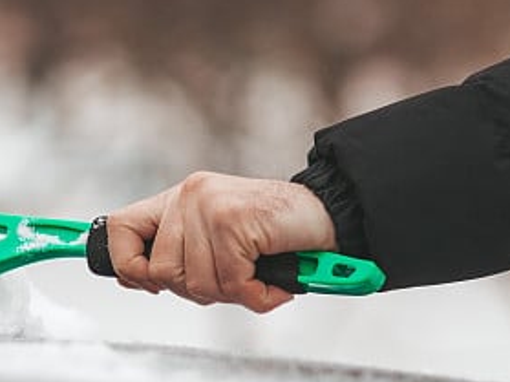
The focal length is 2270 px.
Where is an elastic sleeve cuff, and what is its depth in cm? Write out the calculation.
Pixel: (337, 203)
Edges: (311, 150), (366, 256)
Apparent size = √((366 - 311)² + (256 - 150)²) = 119 px
Physical size ≈ 5.9 cm
Distance = focal length × physical size / apparent size = 2270 × 5.9 / 119 = 112.5 cm
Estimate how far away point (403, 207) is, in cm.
109.3
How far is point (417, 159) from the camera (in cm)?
109.5
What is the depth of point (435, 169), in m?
1.093
